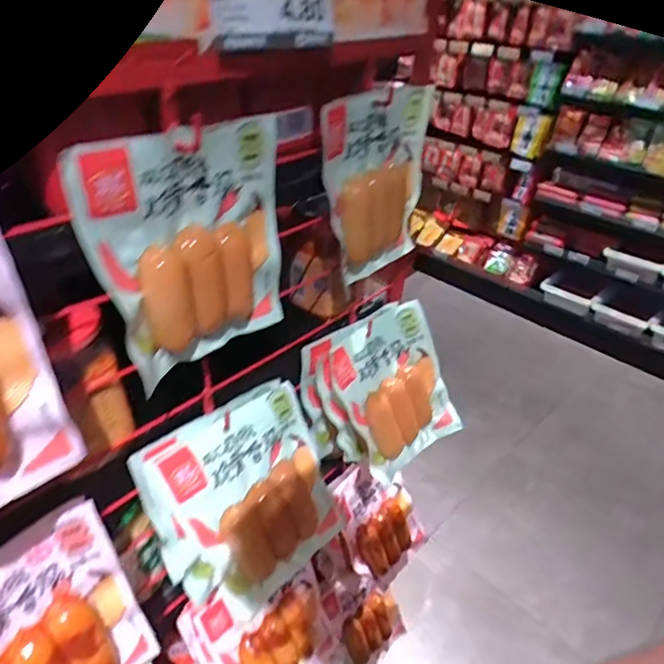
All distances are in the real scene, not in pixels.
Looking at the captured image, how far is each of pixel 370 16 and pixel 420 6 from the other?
0.188 feet

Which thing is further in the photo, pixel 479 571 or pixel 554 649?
pixel 479 571

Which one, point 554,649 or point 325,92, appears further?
point 554,649

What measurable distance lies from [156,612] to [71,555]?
0.674ft

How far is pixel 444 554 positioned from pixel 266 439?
55.37 inches

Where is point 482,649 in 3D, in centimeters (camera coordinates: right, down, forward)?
(40.3, 84.9, 138.4)

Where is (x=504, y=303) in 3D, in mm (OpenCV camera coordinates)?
(914, -151, 2742)

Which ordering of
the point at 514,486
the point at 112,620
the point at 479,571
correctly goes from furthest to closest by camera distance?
the point at 514,486 → the point at 479,571 → the point at 112,620

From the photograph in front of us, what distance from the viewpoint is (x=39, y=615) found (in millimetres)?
318

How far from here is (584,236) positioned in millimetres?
2310

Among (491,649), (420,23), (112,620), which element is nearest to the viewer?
(112,620)

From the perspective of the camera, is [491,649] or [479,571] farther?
[479,571]

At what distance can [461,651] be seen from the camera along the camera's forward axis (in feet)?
4.511

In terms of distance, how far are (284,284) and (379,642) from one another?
1.852ft

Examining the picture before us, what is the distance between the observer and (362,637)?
2.411ft

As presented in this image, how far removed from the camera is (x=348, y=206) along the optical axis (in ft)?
1.304

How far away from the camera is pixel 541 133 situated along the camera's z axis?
2.207 metres

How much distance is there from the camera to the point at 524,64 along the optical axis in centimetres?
214.9

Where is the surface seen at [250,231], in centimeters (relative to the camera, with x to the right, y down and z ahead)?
(-5.4, -6.6, 34.3)

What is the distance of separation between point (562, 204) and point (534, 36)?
2.284 feet

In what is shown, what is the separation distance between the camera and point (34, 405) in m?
0.242

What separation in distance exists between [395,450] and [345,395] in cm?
8.5

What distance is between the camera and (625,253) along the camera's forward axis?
2275 millimetres
